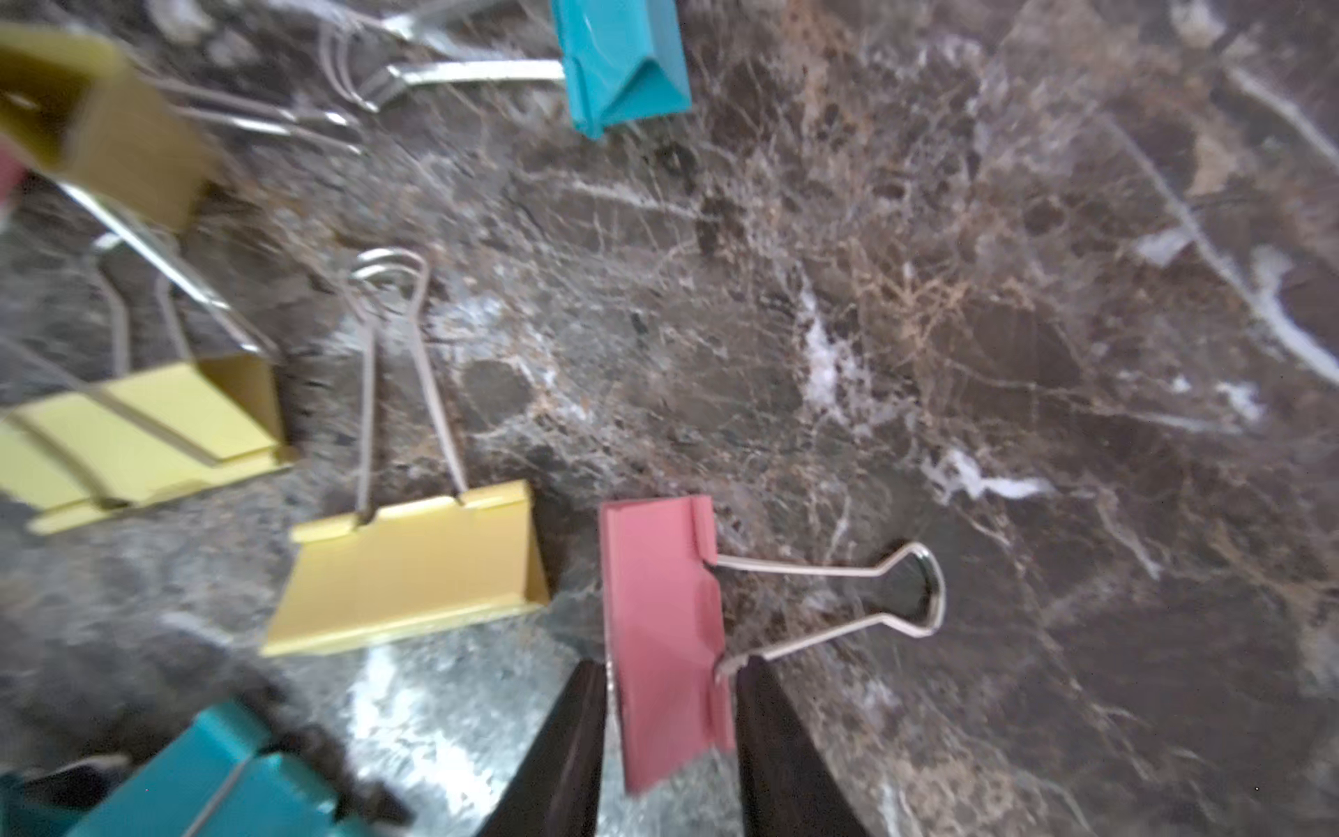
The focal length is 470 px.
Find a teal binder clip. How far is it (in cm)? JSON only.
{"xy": [621, 68], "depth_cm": 9.9}
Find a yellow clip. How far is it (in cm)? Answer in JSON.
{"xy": [429, 568], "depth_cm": 9.8}
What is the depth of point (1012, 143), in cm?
11.8
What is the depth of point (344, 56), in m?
0.11
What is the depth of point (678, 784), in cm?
11.0
